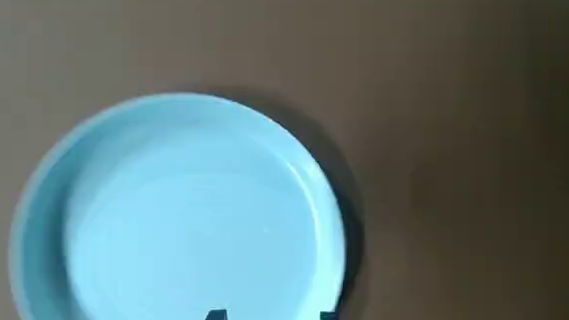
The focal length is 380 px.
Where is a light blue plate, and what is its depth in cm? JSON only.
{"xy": [180, 206], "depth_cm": 23.2}
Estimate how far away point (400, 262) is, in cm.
25.2
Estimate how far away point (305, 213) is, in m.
0.243
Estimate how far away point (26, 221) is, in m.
0.208
